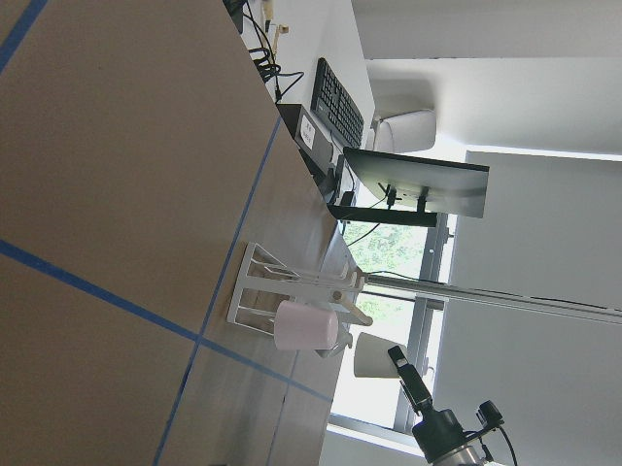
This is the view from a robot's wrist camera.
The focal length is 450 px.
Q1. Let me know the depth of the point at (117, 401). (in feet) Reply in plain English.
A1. The distance from the camera to the point at (117, 401) is 1.6 feet.

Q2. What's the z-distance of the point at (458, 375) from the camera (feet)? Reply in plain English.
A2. The distance from the camera to the point at (458, 375) is 8.0 feet.

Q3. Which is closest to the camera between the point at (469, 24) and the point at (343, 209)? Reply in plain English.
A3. Of the point at (469, 24) and the point at (343, 209), the camera is closer to the point at (343, 209).

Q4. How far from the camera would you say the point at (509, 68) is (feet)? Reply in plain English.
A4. From where the picture was taken, the point at (509, 68) is about 7.0 feet away.

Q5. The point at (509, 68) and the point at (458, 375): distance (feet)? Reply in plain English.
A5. The 3D distance between the point at (509, 68) and the point at (458, 375) comes to 5.2 feet.

